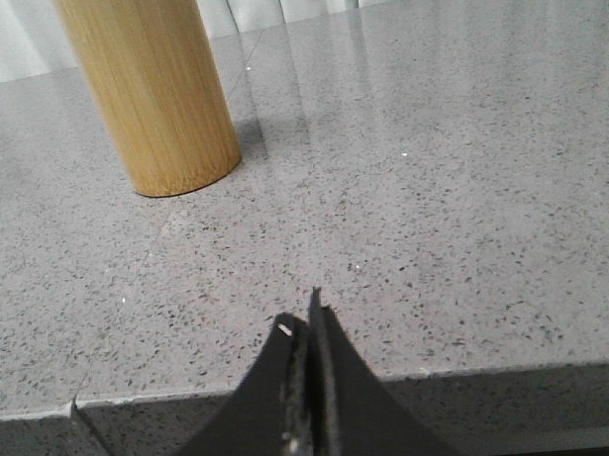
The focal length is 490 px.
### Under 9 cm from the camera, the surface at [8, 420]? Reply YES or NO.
NO

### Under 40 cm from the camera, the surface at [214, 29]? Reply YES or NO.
NO

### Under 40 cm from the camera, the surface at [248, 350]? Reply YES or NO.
YES

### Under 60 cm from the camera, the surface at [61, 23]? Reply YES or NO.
YES

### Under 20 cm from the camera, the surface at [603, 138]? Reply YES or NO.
NO

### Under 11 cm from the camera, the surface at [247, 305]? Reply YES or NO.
NO

